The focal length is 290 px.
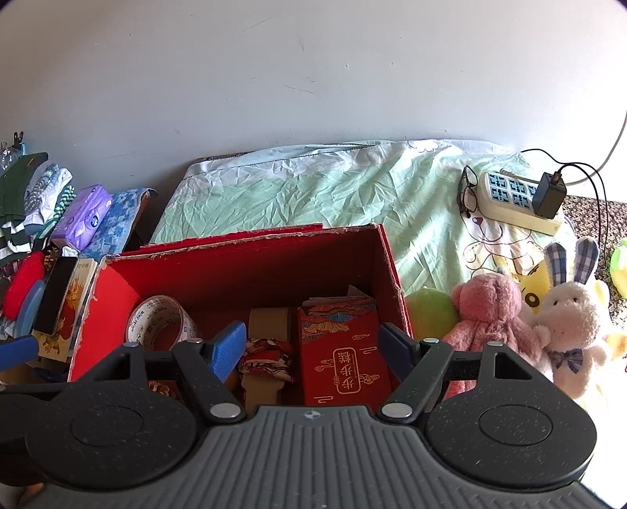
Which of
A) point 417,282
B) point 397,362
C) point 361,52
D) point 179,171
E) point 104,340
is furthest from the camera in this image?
point 179,171

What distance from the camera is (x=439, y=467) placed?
3.7 cm

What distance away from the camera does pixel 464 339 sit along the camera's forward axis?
0.218 m

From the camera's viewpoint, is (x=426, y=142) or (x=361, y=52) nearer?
(x=361, y=52)

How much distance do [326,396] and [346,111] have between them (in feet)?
1.638

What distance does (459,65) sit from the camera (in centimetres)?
42.1

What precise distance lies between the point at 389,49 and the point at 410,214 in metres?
0.305

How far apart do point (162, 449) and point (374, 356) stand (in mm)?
247

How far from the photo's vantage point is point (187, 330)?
0.938 ft

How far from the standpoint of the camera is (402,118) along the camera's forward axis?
0.528 metres

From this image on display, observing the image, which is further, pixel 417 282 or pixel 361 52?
pixel 361 52

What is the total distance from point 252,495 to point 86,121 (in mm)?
810

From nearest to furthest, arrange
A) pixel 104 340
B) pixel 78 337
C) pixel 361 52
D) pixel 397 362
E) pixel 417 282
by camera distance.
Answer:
1. pixel 397 362
2. pixel 78 337
3. pixel 104 340
4. pixel 417 282
5. pixel 361 52

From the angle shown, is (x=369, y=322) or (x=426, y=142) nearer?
(x=369, y=322)

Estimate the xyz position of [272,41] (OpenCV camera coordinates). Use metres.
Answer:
(-0.075, -0.376, 0.415)

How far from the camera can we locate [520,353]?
19.5cm

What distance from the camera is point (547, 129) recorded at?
1.586 ft

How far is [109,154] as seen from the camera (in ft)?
1.920

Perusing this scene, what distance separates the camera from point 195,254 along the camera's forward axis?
26.4 cm

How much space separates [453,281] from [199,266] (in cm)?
30.8

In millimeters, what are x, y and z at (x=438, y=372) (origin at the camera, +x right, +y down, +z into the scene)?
(34, 33, 71)

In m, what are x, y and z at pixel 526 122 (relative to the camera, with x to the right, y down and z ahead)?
(0.482, -0.299, 0.484)

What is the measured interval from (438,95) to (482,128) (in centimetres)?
13.4
